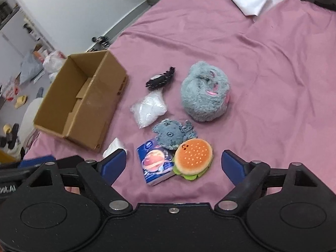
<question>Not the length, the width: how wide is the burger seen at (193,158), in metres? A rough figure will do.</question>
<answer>Approximately 0.05m</answer>
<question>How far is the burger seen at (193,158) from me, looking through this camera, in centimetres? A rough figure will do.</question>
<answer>Approximately 24cm</answer>
